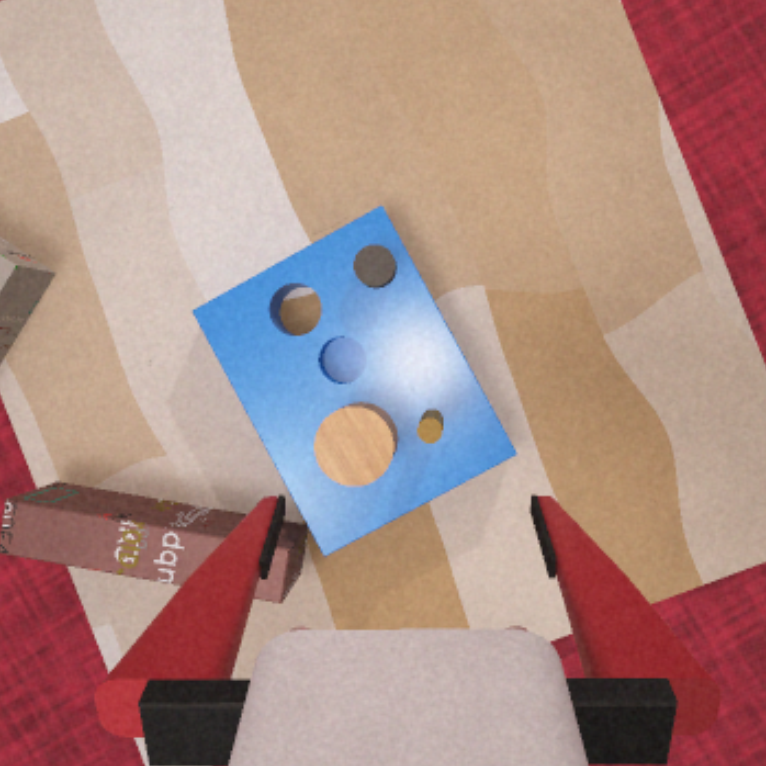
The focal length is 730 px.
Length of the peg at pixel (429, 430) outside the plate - 2 inches
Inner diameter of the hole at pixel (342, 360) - 1 inch
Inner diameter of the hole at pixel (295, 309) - 1 inch
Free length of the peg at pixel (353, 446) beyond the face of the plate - 1 inch
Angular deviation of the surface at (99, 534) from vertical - 90 degrees
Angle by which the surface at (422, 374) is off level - 0 degrees
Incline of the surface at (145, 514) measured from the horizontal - 89 degrees
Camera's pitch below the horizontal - 84 degrees
